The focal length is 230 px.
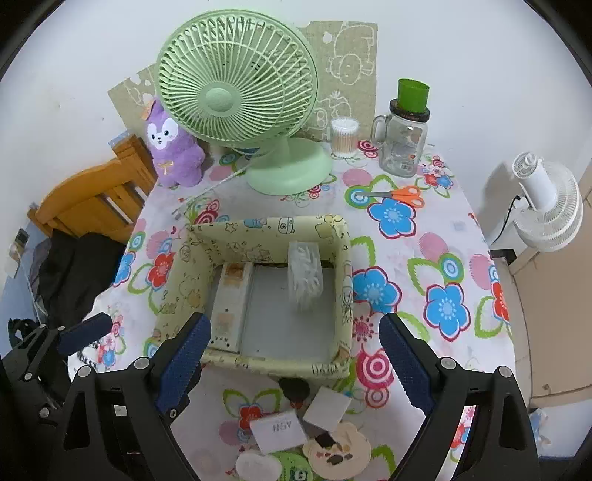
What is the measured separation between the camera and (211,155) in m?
0.513

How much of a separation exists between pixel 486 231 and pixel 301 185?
35.35 inches

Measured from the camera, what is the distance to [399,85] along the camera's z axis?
260 mm

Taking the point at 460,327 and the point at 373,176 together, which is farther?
the point at 373,176

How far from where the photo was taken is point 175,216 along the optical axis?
1.377 ft

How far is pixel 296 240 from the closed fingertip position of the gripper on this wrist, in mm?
142

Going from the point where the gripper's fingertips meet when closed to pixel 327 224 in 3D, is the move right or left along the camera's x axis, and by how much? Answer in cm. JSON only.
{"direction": "right", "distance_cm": 3.4}

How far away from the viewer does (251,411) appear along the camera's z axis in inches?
9.04

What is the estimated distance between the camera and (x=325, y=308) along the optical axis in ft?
0.922

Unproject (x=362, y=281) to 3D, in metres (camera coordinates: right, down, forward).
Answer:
(0.093, 0.039, 0.299)

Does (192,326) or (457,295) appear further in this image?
(457,295)

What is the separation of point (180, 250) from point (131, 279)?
0.216 meters

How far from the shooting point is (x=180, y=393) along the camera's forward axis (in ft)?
0.231

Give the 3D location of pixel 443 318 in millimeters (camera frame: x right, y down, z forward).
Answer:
(203, 89, 252)

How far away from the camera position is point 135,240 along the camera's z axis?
404 mm

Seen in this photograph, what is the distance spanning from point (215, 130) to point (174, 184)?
27.4cm

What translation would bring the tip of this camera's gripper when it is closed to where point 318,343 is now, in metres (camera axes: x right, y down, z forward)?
(0.028, 0.072, 0.130)

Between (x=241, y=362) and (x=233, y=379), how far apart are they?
0.363 ft

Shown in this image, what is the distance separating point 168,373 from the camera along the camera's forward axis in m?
0.065

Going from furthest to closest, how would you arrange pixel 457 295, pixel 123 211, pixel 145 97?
pixel 123 211
pixel 145 97
pixel 457 295

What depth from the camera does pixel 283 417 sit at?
20.2 cm

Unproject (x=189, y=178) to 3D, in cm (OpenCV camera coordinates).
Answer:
(-22.9, -16.4, 44.1)

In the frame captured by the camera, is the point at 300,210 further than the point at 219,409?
Yes

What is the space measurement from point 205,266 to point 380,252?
0.249m

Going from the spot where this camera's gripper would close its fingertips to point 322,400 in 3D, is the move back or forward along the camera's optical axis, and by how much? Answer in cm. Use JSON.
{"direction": "forward", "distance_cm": 8.2}

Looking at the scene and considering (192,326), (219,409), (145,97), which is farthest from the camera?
(145,97)

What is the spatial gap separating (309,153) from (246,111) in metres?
0.217
